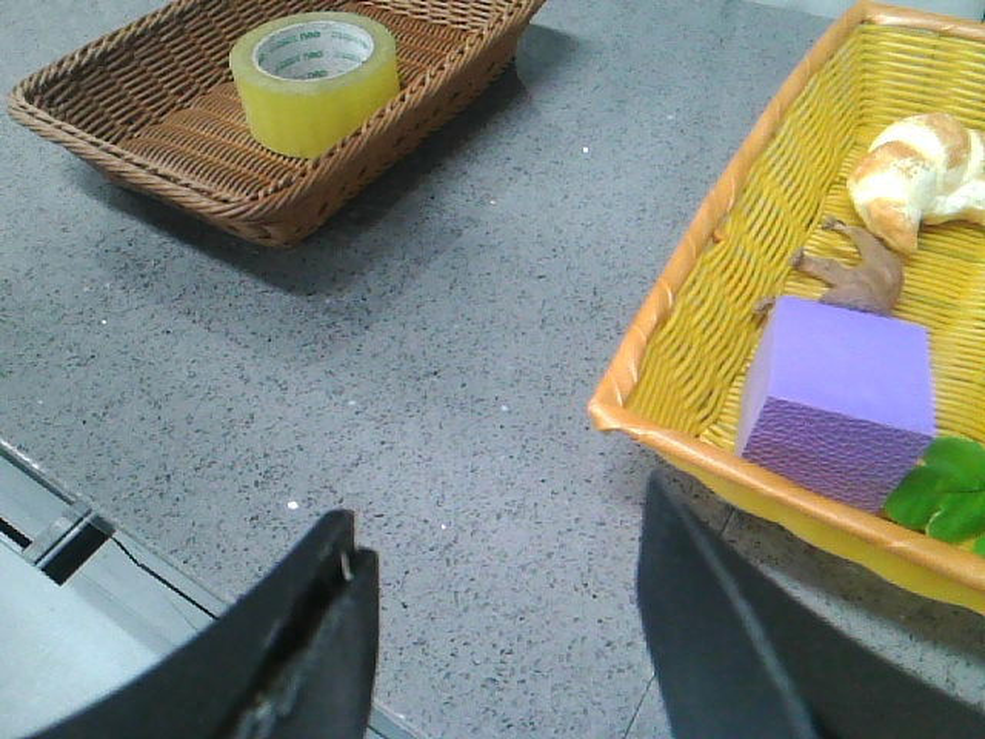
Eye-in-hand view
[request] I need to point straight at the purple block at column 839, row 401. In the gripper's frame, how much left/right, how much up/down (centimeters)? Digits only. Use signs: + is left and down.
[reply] (-12.9, 4.8)
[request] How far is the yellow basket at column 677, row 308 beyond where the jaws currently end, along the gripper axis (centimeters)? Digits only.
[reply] 23.2
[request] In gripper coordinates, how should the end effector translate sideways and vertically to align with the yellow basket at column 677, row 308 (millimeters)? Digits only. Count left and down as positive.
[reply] (-82, 32)
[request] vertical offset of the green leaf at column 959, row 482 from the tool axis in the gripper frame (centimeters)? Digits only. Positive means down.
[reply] 8.6
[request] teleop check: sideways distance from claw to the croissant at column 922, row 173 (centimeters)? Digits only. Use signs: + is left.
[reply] -23.0
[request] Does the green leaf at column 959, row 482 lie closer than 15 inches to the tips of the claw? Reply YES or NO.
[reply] YES
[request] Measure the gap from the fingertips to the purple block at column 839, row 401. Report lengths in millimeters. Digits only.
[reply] 218
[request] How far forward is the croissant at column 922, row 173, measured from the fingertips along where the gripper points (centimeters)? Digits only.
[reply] 32.6
